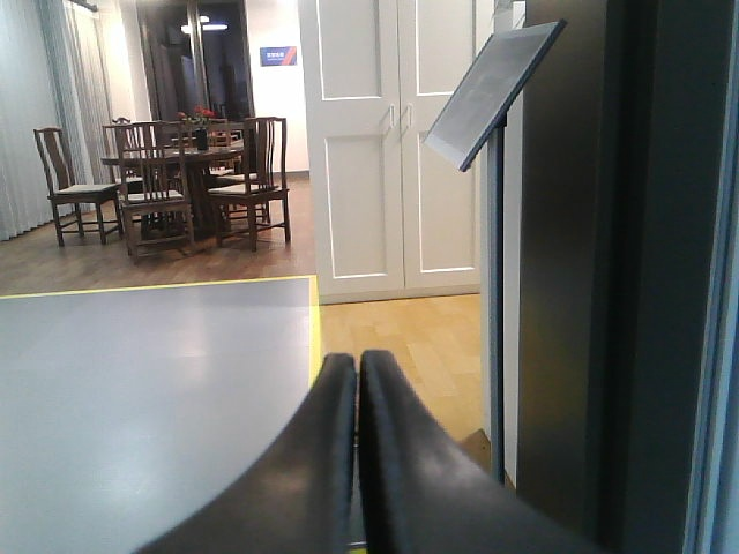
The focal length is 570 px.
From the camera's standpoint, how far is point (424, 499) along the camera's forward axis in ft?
0.223

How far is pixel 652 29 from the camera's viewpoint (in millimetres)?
319

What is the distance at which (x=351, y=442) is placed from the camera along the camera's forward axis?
0.307ft

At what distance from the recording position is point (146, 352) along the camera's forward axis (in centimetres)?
271.9

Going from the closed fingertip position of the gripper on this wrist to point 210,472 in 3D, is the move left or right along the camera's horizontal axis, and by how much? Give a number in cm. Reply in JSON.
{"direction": "left", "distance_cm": 44.8}

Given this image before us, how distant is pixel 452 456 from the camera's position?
8.0 cm

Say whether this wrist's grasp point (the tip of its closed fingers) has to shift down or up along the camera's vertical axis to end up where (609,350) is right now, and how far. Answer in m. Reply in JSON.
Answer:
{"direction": "down", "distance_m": 0.038}

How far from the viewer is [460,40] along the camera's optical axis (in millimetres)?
3015

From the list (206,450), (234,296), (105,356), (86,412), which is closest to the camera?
(206,450)

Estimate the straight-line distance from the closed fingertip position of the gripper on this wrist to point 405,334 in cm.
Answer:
271.0

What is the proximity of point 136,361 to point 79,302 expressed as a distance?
1.178 metres

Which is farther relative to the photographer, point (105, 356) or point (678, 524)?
point (105, 356)

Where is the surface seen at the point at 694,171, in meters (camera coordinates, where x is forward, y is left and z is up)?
(0.317, -0.185, 0.042)

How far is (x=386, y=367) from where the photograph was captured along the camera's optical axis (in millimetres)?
110

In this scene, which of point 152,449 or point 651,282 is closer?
point 651,282

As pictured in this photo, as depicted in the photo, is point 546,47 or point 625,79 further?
point 546,47

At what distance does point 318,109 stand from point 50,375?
1.827 m

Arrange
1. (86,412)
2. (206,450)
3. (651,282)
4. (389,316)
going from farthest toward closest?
1. (389,316)
2. (86,412)
3. (206,450)
4. (651,282)

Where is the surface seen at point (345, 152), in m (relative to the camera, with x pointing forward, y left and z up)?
(3.149, 0.060, 0.527)

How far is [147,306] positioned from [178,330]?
536 millimetres

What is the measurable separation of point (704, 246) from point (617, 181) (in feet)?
0.211

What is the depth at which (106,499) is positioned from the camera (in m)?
1.673

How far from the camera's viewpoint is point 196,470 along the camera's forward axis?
177.9 cm

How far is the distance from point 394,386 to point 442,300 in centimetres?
317.1

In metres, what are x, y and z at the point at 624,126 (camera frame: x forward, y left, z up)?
(0.351, -0.163, 0.074)

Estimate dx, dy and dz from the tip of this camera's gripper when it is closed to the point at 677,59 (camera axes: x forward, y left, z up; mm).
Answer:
(189, -171, 131)

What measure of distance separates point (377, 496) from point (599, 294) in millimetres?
334
